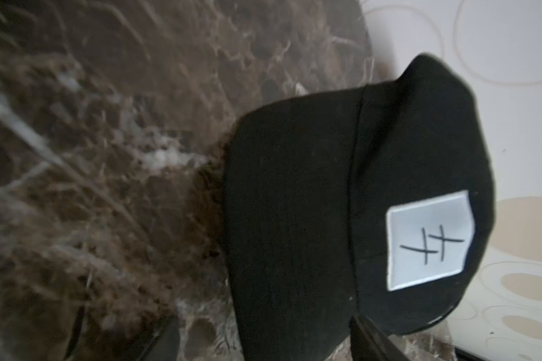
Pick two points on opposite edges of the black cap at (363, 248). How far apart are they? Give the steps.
Physical span ≈ 14.5 cm
Edge pixels: (314, 94), (391, 333)
Span in the image = √((391 - 314)² + (333 - 94)²) = 251 px
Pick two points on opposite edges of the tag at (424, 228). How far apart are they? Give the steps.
Physical span ≈ 4.7 cm
Edge pixels: (419, 201), (436, 279)
Span in the image = √((436 - 419)² + (279 - 201)²) = 80 px
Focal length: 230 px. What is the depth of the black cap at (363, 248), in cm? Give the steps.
Depth = focal length × physical span / span in the image = 230 × 14.5 / 251 = 13.3 cm
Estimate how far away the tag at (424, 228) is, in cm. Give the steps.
Depth = focal length × physical span / span in the image = 230 × 4.7 / 80 = 13.5 cm
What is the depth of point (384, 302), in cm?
13.4
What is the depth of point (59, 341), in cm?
7.5
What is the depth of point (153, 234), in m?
0.09
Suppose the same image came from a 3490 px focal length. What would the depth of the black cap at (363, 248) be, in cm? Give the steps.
Depth = focal length × physical span / span in the image = 3490 × 14.5 / 251 = 201.6 cm
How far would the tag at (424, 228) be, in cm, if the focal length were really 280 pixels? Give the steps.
Depth = focal length × physical span / span in the image = 280 × 4.7 / 80 = 16.4 cm
